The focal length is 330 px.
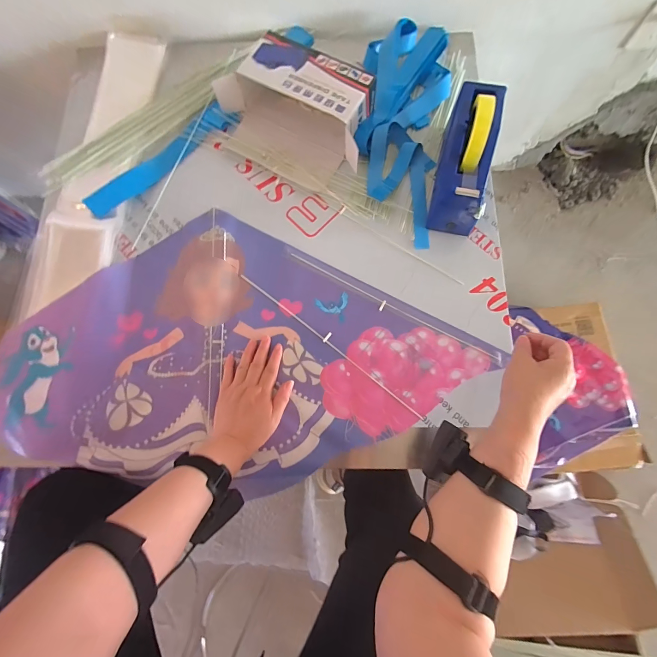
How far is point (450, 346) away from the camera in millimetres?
503

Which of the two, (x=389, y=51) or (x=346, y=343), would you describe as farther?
(x=389, y=51)

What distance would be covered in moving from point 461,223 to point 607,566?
935 mm

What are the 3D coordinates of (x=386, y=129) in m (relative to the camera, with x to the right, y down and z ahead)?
(0.095, -0.326, 0.544)

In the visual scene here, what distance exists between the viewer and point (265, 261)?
54.8cm

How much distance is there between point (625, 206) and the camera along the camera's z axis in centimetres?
98.9

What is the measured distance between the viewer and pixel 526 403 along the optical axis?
0.365 metres

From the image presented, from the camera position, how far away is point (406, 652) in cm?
29.6

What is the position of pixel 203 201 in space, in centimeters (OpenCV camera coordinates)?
(-21.9, -22.3, 58.1)

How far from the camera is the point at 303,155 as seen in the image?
0.583 metres

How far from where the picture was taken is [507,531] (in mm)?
333

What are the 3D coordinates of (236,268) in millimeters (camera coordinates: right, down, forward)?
(-152, -98, 547)

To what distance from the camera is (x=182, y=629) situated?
73.0 centimetres

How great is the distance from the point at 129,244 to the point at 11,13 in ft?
2.987

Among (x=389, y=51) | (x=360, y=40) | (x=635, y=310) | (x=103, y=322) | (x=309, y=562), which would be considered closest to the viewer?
(x=103, y=322)

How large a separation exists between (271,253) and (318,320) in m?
0.140

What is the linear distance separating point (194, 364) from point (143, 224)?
0.267m

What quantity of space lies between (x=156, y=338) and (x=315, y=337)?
25.5 cm

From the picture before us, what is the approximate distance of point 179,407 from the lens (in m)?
0.499

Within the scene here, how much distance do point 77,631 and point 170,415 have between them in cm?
29.0

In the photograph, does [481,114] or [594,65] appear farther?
[594,65]

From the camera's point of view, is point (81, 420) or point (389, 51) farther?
point (389, 51)

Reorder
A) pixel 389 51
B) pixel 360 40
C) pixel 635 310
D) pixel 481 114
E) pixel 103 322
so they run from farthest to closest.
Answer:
pixel 635 310, pixel 360 40, pixel 389 51, pixel 103 322, pixel 481 114
